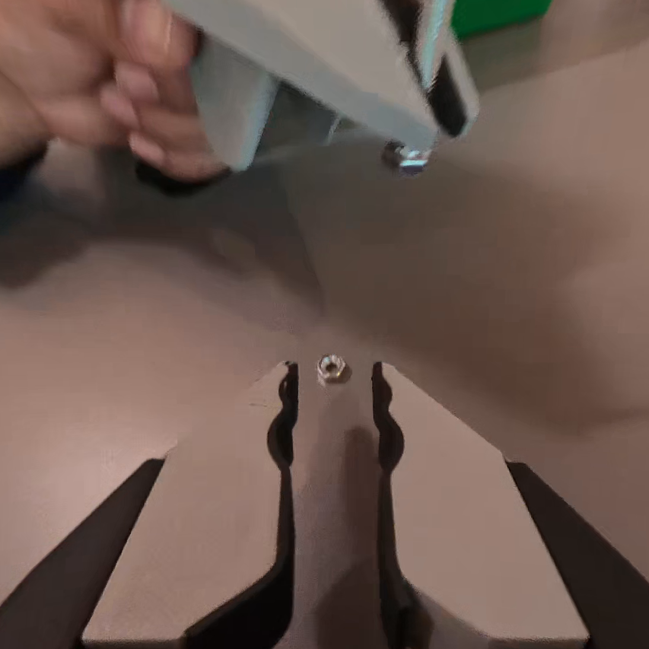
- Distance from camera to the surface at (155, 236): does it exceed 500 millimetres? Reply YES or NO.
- NO
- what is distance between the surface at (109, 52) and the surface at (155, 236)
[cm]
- Estimated: 8.5 centimetres.
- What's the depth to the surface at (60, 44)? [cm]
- The depth is 17.9 centimetres.
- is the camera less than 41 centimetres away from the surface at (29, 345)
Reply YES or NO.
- YES
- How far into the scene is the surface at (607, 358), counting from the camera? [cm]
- Around 17.7 centimetres.
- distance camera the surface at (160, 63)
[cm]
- It's 13.3 centimetres away.
